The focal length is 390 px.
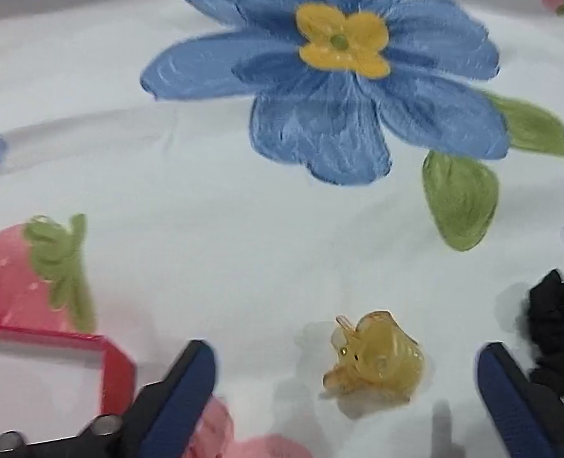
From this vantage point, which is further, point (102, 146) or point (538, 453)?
point (102, 146)

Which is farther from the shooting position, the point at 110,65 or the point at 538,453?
the point at 110,65

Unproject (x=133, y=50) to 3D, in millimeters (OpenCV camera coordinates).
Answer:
(-112, -128, 246)

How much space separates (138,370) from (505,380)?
5.56 inches

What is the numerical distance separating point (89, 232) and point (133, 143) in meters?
0.060

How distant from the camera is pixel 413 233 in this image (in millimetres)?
185

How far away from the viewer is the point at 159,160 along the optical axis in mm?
205

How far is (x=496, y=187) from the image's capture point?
0.667ft

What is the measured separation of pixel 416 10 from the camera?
0.929 ft

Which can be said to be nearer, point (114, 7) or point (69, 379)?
point (69, 379)

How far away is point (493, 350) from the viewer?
0.096 m

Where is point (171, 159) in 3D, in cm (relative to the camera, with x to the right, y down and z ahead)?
(-6.2, -3.8, 20.5)

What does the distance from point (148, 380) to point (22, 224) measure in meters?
0.116

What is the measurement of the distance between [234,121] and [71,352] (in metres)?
0.153

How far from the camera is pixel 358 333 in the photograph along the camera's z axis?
0.441 feet

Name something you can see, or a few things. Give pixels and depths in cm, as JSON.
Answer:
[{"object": "yellow hair clip", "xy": [373, 358], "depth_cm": 13.0}, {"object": "floral bedsheet", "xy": [239, 207], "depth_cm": 19.1}]

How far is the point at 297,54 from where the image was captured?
10.25 inches

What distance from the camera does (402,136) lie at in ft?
0.747
